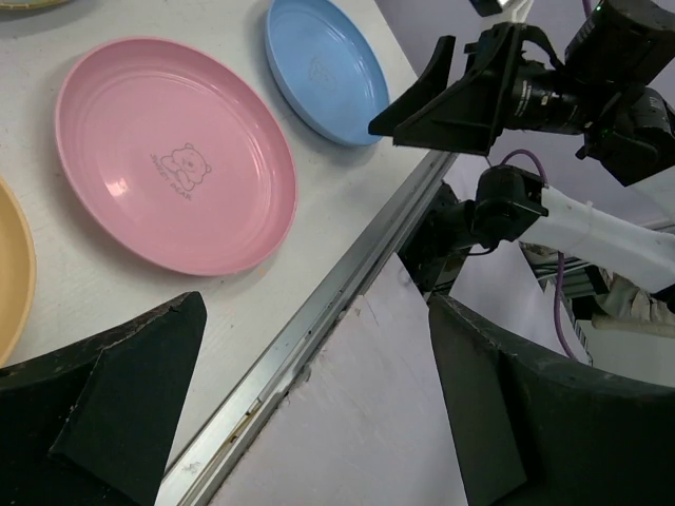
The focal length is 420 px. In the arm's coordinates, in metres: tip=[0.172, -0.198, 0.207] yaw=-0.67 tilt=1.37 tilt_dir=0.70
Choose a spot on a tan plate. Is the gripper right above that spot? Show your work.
Tan plate: at (17, 252)
Going straight down, the gripper lands at: (126, 362)
Gap right in the picture ≈ -0.078 m
Gap up in the picture ≈ 0.052 m
Picture right, in the arm's axes = (cos(yaw), sin(yaw)) = (cos(-0.67), sin(-0.67)) = (0.784, -0.621)
Picture up, in the arm's axes = (-sin(yaw), cos(yaw)) = (0.621, 0.784)
Move = gap right · picture right + gap up · picture up = -0.078 · (0.784, -0.621) + 0.052 · (0.621, 0.784) = (-0.029, 0.089) m
Target = tip + move = (0.172, -0.198) + (-0.029, 0.089) = (0.143, -0.109) m
Distance to move = √((-0.029)² + 0.089²) = 0.094 m
Lined up (within 0.02 m)? 0.094 ≥ 0.02, so no
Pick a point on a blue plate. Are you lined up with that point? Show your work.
Blue plate: at (327, 71)
Going straight down, the gripper lands at: (126, 362)
Gap right in the picture ≈ 0.164 m
Gap up in the picture ≈ 0.372 m
Picture right, in the arm's axes = (cos(yaw), sin(yaw)) = (cos(-0.67), sin(-0.67)) = (0.784, -0.621)
Picture up, in the arm's axes = (-sin(yaw), cos(yaw)) = (0.621, 0.784)
Move = gap right · picture right + gap up · picture up = 0.164 · (0.784, -0.621) + 0.372 · (0.621, 0.784) = (0.360, 0.190) m
Target = tip + move = (0.172, -0.198) + (0.360, 0.190) = (0.532, -0.008) m
Distance to move = √(0.360² + 0.190²) = 0.407 m
Lined up (within 0.02 m)? 0.407 ≥ 0.02, so no
